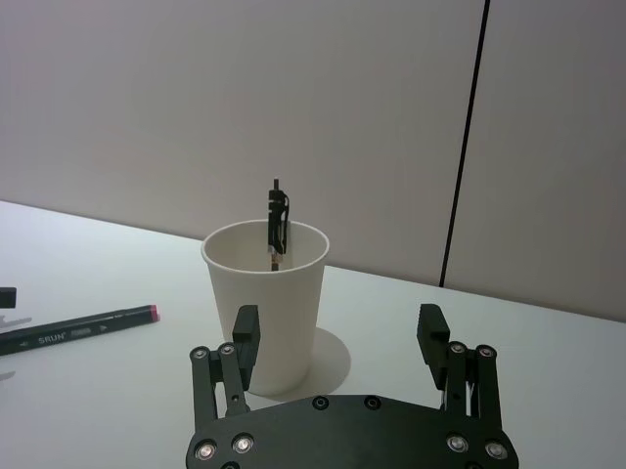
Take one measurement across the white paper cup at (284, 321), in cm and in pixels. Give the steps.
Real span ≈ 12.8 cm
Endpoints: (258, 220), (300, 381)
Span in pixels = √((300 − 258)² + (381 − 220)²) = 166 px
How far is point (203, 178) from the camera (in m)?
0.503
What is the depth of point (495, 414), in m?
0.126
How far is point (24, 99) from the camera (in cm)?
56.2
